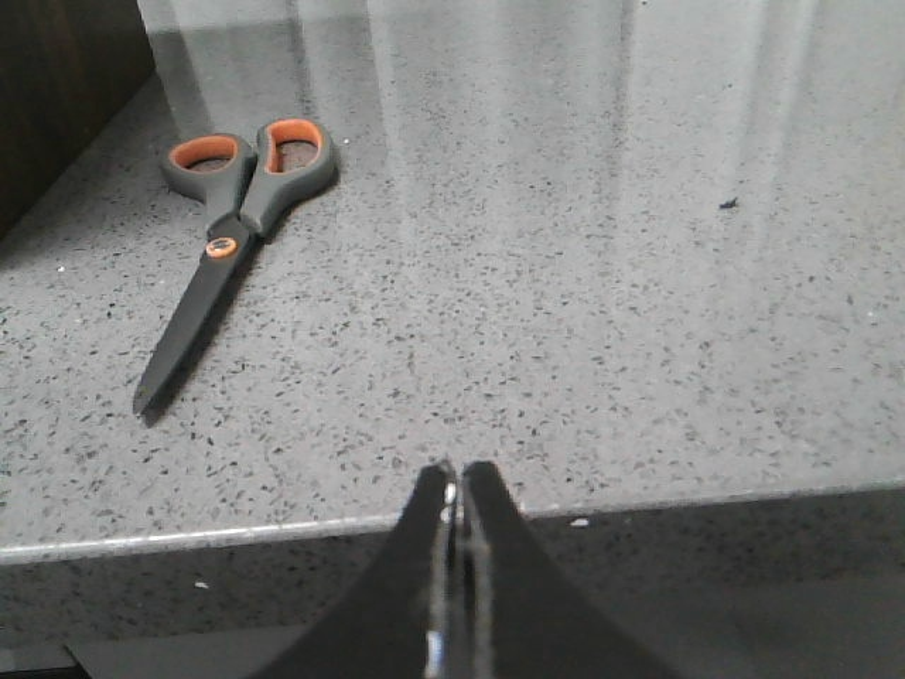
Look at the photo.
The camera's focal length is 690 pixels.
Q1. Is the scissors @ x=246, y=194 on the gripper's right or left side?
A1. Left.

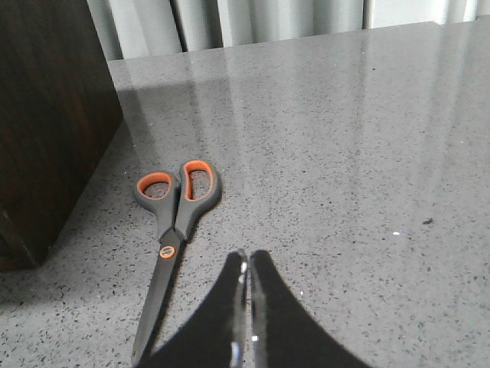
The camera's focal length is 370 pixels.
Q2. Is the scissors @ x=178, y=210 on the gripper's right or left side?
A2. Left.

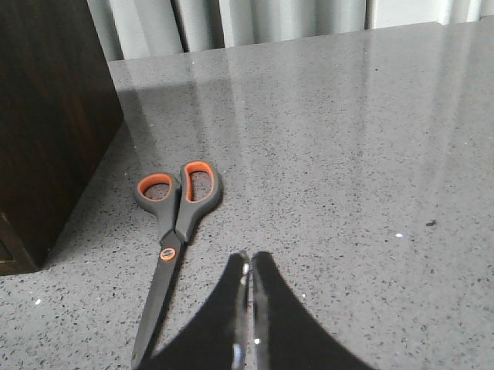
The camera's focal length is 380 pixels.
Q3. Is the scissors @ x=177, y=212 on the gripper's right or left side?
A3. Left.

